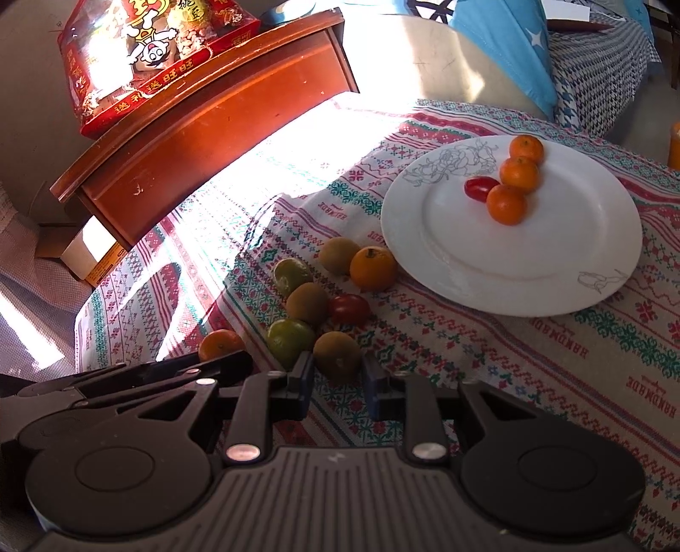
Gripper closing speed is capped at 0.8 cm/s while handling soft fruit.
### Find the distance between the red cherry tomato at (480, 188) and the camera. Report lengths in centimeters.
The distance from the camera to the red cherry tomato at (480, 188) is 20.8 cm.

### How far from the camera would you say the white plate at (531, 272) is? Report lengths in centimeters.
From the viewpoint of this photo, the white plate at (531, 272) is 16.6 cm away.

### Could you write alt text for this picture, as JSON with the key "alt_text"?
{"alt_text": "A black gripper reaches toward small fruits on a patterned tablecloth, beside a white plate holding more fruit."}

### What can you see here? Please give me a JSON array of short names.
["black gripper", "white plate", "small orange fruits", "small red fruits", "green fruits", "brown round fruits", "patterned tablecloth", "wooden chair", "red package with a cartoon figure", "blue cloth"]

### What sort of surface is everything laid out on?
A table with a patterned cloth

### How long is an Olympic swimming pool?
An Olympic swimming pool is 50 metres long.

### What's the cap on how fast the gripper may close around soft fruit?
The gripper's closing speed is capped at 0.8 cm/s.

